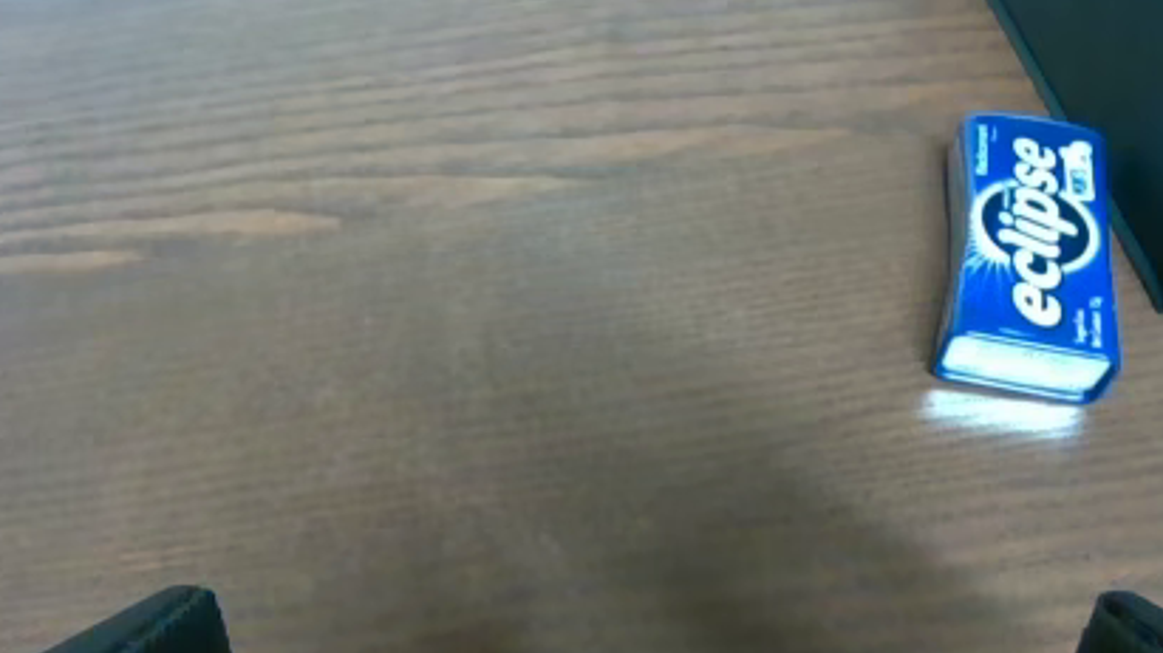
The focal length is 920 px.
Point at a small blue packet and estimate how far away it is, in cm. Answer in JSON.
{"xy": [1028, 337], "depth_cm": 21.0}
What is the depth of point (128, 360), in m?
0.252
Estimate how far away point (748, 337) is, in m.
0.242
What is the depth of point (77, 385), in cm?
24.8
